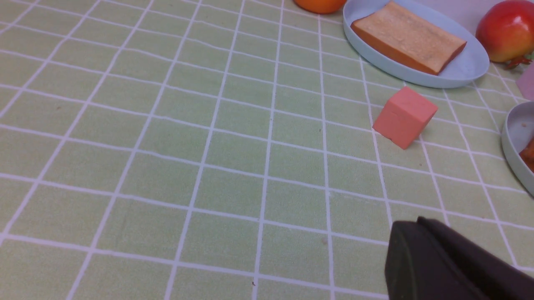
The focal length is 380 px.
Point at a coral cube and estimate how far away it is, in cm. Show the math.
Position in the image: (404, 116)
Opposite edges: (388, 138), (420, 94)
Size in pixels = √((420 - 388)² + (138 - 94)²) = 54 px
Actual size ≈ 4.6 cm
Depth = focal length × actual size / size in pixels = 380 × 4.6 / 54 = 32.4 cm
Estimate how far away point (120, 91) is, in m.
0.305
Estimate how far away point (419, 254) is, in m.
0.096
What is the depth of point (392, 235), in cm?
11.2
